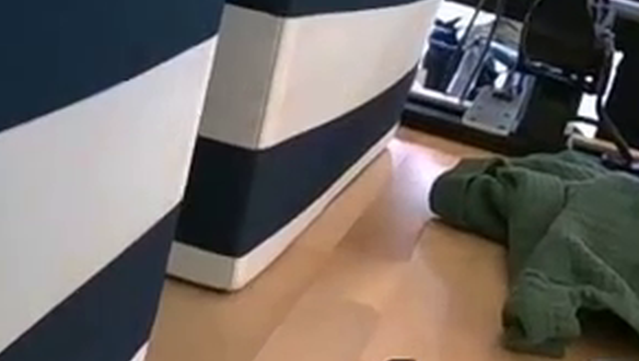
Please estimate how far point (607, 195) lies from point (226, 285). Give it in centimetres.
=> 25.4 cm
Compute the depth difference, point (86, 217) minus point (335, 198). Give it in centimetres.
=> -31.3 cm
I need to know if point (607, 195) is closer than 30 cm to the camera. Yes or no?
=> no
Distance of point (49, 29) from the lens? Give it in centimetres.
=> 15.8 cm
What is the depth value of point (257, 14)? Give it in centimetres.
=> 30.5 cm
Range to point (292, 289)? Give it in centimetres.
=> 39.7 cm
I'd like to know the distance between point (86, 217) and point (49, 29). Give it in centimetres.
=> 6.5 cm
